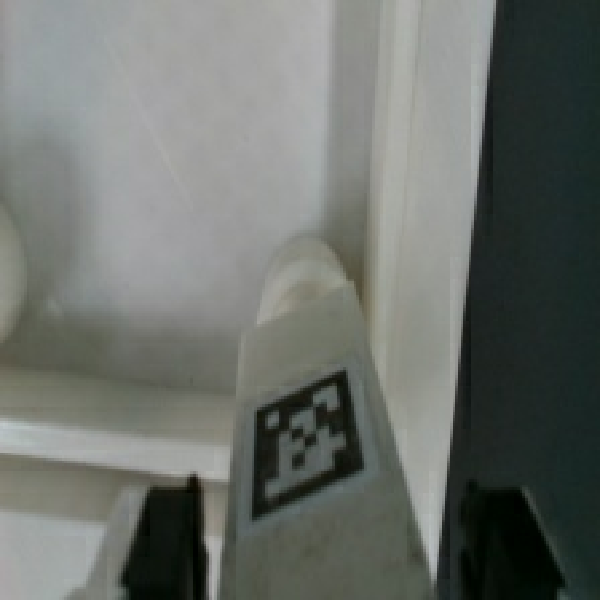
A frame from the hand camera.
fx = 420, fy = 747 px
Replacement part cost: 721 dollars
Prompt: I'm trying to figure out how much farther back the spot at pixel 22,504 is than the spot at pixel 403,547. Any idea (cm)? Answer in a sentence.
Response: Along the optical axis, the spot at pixel 22,504 is offset behind the spot at pixel 403,547 by 6.6 cm.

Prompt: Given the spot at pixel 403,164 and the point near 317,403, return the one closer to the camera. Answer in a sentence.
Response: Of the point near 317,403 and the spot at pixel 403,164, the one nearer the lens is the point near 317,403.

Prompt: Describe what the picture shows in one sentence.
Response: A pale bar-shaped object with a black-and-white square marker on it sits between dark gripper fingers, above a white tray-like surface with raised edges.

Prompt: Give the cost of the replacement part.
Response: 721 dollars

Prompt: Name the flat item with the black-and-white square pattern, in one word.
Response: Marker

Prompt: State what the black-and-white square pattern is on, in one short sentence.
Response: It is on the pale bar-shaped object.

